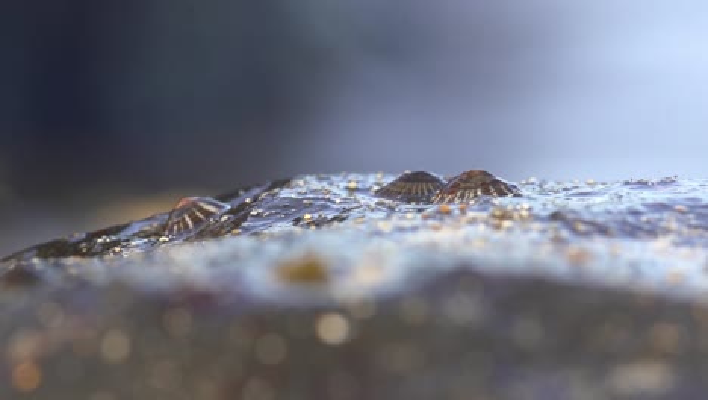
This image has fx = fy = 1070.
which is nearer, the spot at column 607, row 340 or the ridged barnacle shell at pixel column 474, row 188 The spot at column 607, row 340.
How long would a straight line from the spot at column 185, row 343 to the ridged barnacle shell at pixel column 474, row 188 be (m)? Approximately 0.160 meters.
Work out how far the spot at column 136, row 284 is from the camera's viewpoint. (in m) Approximately 0.220 meters.
